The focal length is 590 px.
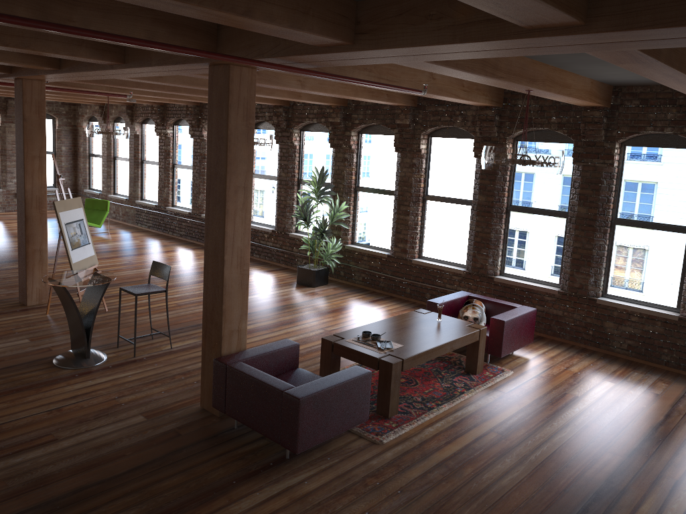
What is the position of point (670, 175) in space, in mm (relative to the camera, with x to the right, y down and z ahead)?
(3985, -664, 7212)

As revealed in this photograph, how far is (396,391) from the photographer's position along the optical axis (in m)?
5.48

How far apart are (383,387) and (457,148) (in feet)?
15.8

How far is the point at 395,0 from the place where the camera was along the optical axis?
3564mm

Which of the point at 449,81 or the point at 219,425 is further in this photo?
the point at 449,81

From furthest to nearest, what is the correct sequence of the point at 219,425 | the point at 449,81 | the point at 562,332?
1. the point at 562,332
2. the point at 449,81
3. the point at 219,425

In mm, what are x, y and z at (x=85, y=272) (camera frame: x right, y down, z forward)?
(-2845, 469, 6554)

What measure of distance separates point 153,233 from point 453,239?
831 cm

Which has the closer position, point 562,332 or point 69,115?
point 562,332

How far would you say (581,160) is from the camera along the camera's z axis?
25.4ft

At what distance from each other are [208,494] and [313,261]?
7129 millimetres

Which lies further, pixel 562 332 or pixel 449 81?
pixel 562 332

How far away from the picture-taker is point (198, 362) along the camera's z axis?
21.5 feet

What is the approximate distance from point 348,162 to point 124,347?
5.13 metres

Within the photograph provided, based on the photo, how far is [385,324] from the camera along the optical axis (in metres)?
6.53

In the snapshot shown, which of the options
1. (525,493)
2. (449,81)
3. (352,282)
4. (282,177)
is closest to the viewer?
(525,493)

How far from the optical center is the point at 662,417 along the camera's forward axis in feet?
19.2

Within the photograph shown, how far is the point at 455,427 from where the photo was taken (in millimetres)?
5393

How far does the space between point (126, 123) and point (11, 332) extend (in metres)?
9.22

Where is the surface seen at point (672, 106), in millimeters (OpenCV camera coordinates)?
(3855, -1437, 6933)

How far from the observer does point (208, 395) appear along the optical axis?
5397 mm

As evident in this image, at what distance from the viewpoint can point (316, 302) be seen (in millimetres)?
9304

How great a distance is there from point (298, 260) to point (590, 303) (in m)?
5.52
